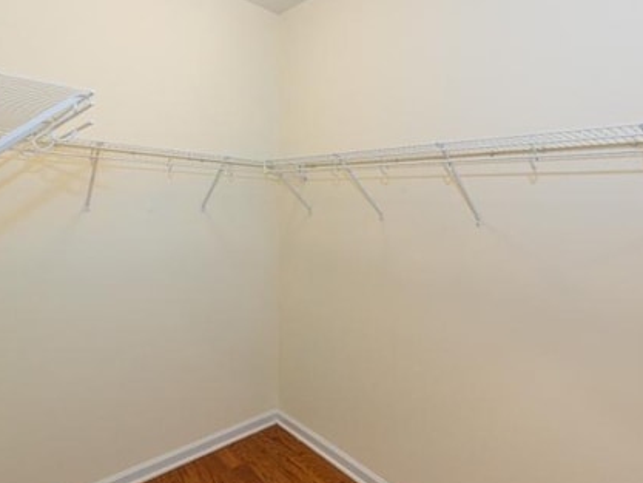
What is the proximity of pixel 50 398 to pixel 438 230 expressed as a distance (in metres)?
1.81

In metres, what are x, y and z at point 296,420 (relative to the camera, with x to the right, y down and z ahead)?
(-0.13, 1.06, 2.53)

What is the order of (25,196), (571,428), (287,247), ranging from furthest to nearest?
(287,247) → (25,196) → (571,428)

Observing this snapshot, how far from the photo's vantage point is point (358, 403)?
2.12 meters

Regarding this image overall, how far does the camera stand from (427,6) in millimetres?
1640

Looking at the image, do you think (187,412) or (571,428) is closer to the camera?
(571,428)

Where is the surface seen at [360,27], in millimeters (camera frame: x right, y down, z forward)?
(199, -1072, 1963)

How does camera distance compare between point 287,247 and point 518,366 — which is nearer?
point 518,366

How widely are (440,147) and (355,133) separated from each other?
0.62 m

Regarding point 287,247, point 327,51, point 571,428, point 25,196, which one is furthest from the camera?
point 287,247

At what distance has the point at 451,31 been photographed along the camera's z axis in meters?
1.56

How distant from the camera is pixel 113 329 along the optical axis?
2.05 metres

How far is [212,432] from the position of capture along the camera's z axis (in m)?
2.42

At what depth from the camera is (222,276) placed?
2386 mm

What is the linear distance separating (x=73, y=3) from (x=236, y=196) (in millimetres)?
1125

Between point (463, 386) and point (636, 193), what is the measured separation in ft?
3.16

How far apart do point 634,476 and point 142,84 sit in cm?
247

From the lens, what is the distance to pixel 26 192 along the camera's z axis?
1796 mm

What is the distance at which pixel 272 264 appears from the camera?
259cm

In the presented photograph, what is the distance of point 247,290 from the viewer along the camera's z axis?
250cm

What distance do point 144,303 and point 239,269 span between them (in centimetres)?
53

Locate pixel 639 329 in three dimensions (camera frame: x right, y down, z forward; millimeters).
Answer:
(952, 262, 1144)

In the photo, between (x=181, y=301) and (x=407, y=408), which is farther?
(x=181, y=301)
